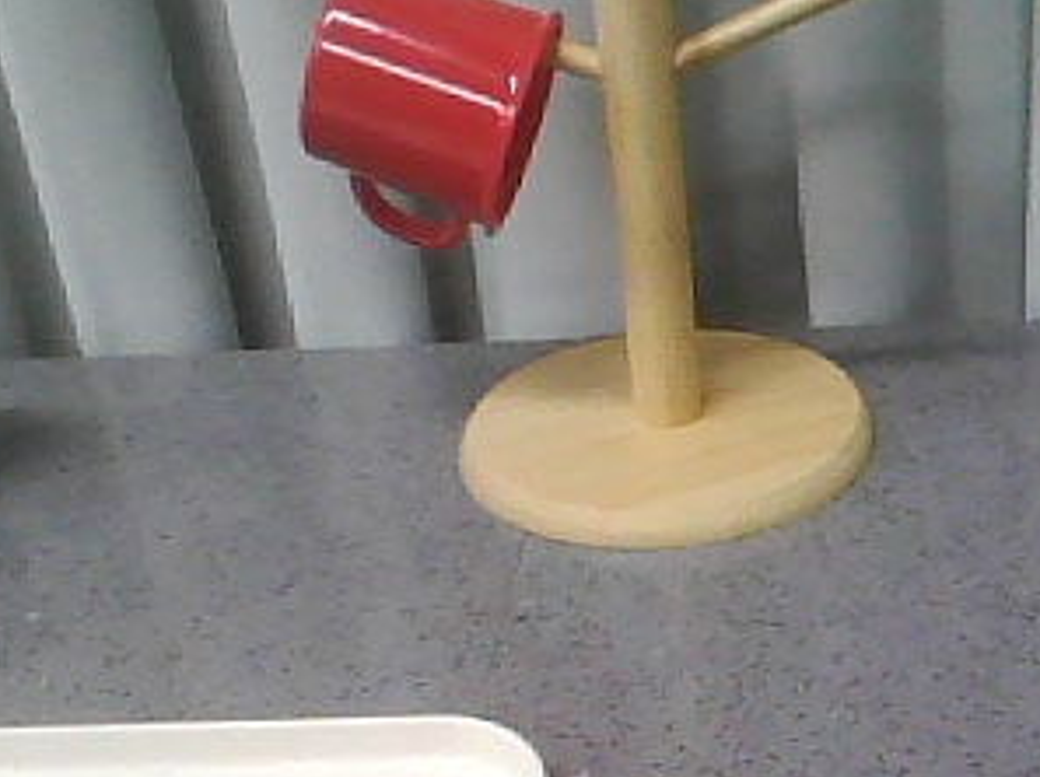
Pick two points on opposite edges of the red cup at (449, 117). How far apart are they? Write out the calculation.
Physical size: about 7.1 cm
Opposite edges: (305, 73), (529, 142)
Apparent size = sqrt((529 - 305)^2 + (142 - 73)^2) = 234 px
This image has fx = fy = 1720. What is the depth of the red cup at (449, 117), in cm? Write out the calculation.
Distance from the camera = focal length * physical size / apparent size = 1720 * 7.1 / 234 = 52.2 cm
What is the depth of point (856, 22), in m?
0.65
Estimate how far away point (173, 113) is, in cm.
68.8
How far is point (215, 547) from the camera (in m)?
0.59
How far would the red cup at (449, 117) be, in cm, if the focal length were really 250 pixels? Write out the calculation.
Distance from the camera = focal length * physical size / apparent size = 250 * 7.1 / 234 = 7.6 cm
